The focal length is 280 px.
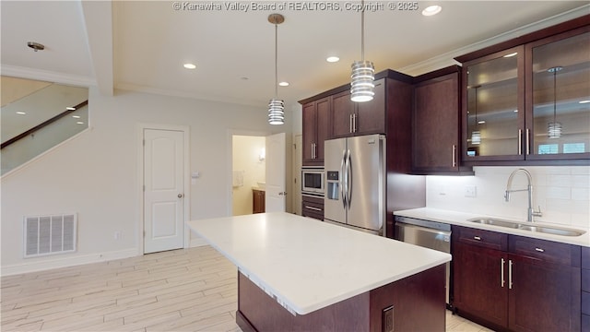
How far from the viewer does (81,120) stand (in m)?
4.16

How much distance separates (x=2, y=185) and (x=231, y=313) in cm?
349

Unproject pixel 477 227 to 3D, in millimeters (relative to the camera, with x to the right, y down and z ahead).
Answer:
(1580, 529, 2449)

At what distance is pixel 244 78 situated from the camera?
13.4ft

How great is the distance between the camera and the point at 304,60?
3.39 m

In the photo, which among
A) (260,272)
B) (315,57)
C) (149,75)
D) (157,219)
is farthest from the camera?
(157,219)

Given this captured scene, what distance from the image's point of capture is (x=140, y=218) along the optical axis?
454 cm

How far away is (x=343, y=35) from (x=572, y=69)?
1.84 m

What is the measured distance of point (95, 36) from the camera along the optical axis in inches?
92.5

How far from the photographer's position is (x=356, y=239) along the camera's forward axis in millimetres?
1919

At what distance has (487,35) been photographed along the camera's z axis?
2.77m

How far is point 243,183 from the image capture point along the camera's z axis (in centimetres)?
745

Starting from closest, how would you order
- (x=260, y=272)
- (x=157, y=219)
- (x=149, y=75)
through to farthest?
(x=260, y=272), (x=149, y=75), (x=157, y=219)

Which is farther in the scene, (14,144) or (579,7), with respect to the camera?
(14,144)

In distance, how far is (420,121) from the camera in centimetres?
316

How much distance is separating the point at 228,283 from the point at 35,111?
352cm

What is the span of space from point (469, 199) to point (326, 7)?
239 cm

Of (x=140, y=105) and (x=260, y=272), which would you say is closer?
(x=260, y=272)

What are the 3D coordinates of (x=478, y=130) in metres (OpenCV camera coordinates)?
(1.78, -0.34, 2.74)

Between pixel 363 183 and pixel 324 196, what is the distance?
0.78 metres

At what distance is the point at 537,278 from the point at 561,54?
1.74 meters

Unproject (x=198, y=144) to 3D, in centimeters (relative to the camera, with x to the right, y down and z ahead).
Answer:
(-171, -38, 504)

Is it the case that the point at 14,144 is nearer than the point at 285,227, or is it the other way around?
the point at 285,227
